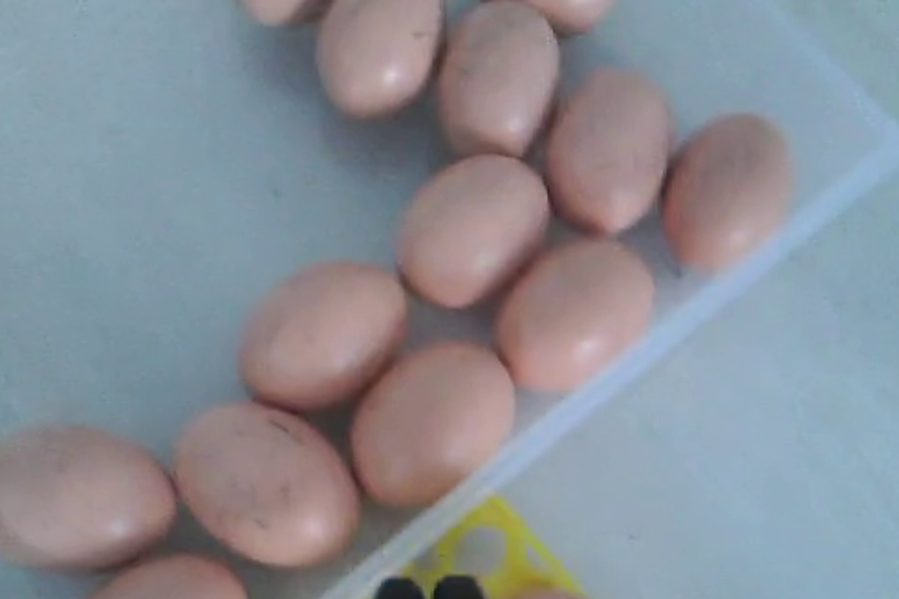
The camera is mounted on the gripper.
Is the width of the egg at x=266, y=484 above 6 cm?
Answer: No.
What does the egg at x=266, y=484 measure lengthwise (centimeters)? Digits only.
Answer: 5.9
